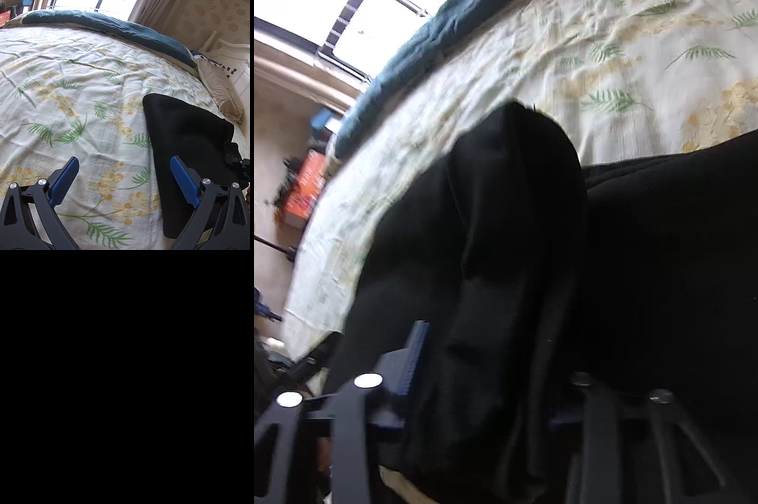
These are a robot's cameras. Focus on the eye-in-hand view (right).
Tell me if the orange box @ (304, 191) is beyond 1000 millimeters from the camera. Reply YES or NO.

YES

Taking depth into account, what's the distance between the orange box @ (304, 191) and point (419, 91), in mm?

roughly 1484 millimeters

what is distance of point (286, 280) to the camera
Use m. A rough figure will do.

1.60 meters, roughly.

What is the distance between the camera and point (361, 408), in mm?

It's about 56 millimeters away.

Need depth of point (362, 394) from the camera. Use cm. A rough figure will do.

I'd estimate 6 centimeters.

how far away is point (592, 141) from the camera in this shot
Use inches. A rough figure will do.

The depth is 6 inches.

